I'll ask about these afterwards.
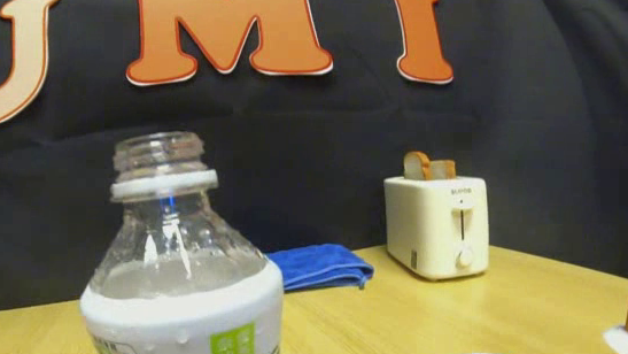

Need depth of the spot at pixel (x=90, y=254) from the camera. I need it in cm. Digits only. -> 53.9
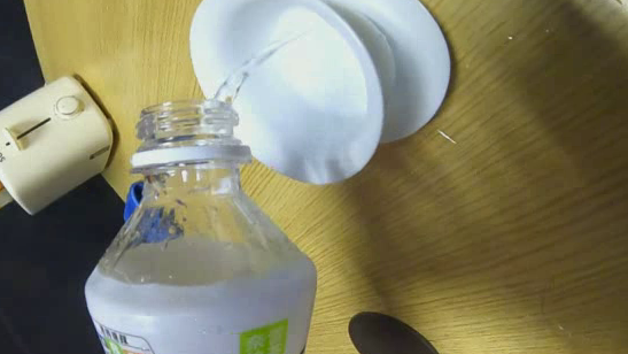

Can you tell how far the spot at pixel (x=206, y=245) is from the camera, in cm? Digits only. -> 7.8
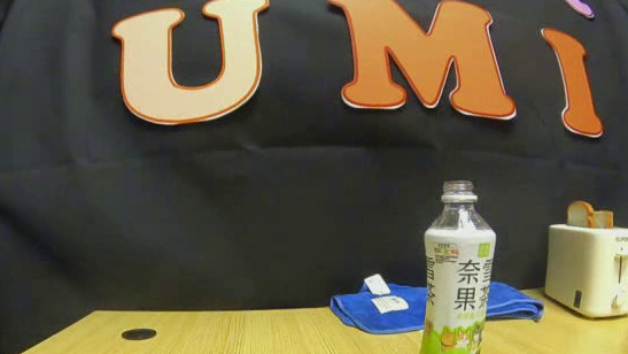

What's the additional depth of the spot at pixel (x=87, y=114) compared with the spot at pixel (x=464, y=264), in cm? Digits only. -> 32.7
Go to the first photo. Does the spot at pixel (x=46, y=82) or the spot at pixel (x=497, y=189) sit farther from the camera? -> spot at pixel (x=497, y=189)
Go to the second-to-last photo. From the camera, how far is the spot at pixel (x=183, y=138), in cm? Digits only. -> 8.8
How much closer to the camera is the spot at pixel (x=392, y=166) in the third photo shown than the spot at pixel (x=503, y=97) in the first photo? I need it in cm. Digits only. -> 17.4
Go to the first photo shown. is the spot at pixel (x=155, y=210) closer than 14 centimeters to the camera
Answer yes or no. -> yes
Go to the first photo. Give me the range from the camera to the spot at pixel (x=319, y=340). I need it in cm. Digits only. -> 36.3
